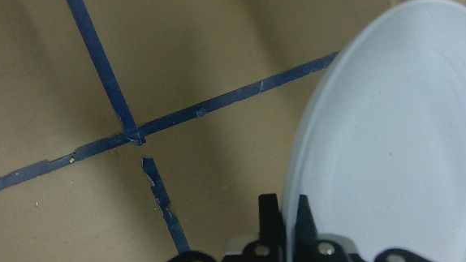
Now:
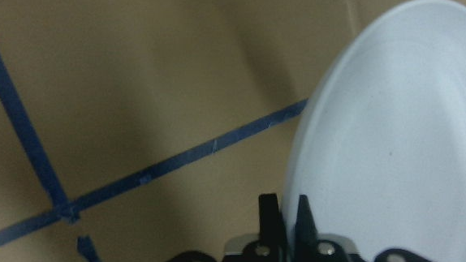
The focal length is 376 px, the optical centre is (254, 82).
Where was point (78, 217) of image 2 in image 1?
[144, 141]
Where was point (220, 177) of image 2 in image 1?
[265, 115]
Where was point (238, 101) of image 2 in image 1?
[283, 48]
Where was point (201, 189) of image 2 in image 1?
[248, 125]
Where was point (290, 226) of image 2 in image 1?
on the gripper
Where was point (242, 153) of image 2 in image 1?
[285, 95]
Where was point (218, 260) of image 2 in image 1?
on the gripper
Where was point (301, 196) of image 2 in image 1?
on the gripper
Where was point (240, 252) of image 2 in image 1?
on the gripper
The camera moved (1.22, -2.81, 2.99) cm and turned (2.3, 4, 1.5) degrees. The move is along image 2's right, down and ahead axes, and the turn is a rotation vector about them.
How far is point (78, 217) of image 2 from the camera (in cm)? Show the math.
Match in image 1: (144, 141)
Lens distortion: small
Without the rotation = (144, 141) rotated by (-2.3, -4, -1.5) degrees = (116, 161)
Disparity in y = 161 - 217 = -56 px
Pixels from centre = 161 - 82 = 79 px
Depth = (focal length * move down - pixels from centre * move ahead) / disparity = (376 * (-2.81) - 79 * 2.99) / (-56) = (-1056.56 - 236.21) / (-56) = -1292.77 / (-56) = 23.1 cm
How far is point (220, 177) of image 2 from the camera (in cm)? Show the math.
Match in image 1: (265, 115)
Lens distortion: small
Without the rotation = (265, 115) rotated by (-2.3, -4, -1.5) degrees = (240, 130)
Disparity in y = 130 - 177 = -47 px
Pixels from centre = 130 - 82 = 48 px
Depth = (focal length * move down - pixels from centre * move ahead) / disparity = (376 * (-2.81) - 48 * 2.99) / (-47) = (-1056.56 - 143.52) / (-47) = -1200.08 / (-47) = 25.5 cm
